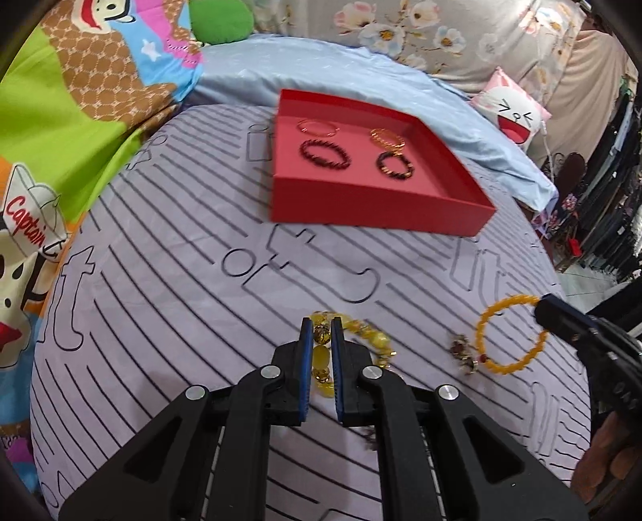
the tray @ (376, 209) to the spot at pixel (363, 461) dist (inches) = 7.7
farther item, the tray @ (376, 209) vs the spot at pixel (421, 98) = spot at pixel (421, 98)
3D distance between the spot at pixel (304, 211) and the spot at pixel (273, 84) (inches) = 14.3
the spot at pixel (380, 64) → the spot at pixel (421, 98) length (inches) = 18.3
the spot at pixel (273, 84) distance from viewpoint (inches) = 15.2
